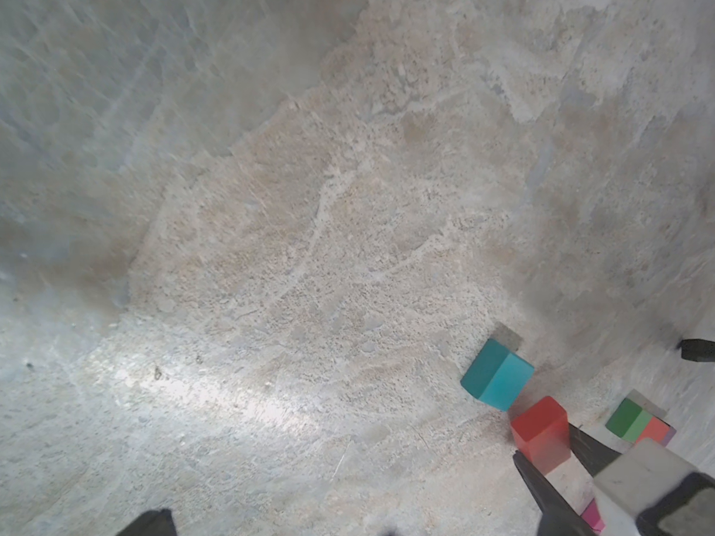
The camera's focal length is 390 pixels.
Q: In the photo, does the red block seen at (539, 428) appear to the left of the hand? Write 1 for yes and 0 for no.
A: 0
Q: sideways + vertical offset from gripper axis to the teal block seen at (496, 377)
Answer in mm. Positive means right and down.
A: [72, 36]
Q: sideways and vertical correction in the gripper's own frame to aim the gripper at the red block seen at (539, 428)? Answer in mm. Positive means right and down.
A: [111, 84]
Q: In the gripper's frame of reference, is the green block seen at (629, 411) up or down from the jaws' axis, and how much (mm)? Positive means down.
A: 134
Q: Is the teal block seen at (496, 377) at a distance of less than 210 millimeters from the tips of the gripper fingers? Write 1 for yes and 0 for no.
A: 1
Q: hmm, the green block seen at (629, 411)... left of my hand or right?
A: right
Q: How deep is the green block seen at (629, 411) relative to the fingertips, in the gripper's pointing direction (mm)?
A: 190
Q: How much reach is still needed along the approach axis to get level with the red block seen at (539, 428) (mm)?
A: 119
